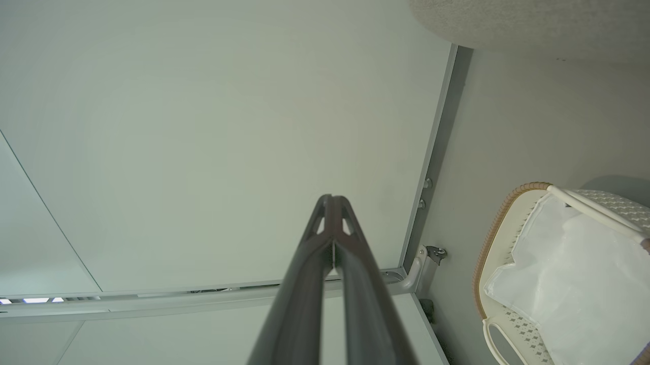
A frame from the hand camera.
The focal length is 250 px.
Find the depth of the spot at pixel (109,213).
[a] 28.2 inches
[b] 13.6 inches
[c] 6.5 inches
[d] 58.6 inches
a
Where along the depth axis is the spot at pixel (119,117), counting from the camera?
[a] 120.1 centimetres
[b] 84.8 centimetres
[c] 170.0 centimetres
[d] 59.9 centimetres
d
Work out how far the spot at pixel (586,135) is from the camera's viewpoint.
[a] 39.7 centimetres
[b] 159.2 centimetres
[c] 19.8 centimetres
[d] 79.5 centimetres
a
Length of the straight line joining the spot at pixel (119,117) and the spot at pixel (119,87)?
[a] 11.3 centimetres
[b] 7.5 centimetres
b
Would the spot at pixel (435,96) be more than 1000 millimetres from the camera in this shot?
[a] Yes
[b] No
b
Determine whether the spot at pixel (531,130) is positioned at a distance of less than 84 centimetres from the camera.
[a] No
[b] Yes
b
